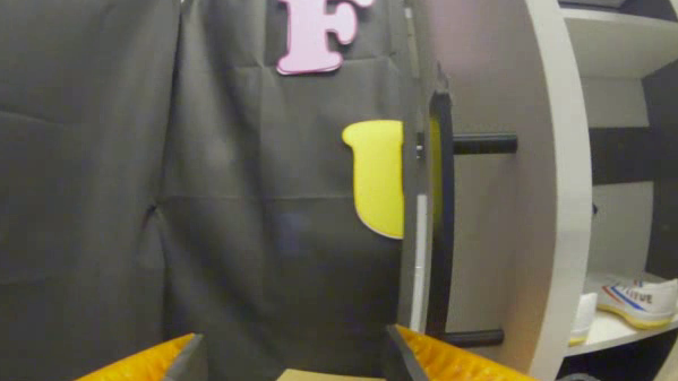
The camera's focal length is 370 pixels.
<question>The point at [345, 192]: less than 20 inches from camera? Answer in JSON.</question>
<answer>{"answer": false}</answer>
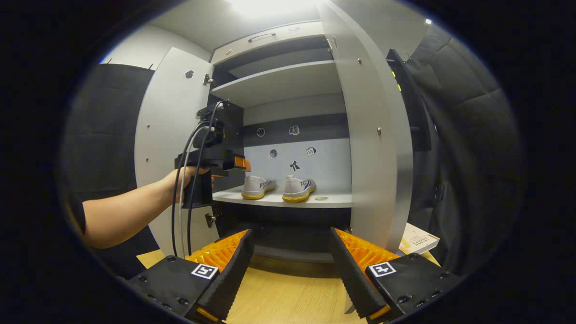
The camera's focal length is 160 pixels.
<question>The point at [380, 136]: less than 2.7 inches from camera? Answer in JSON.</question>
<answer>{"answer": false}</answer>
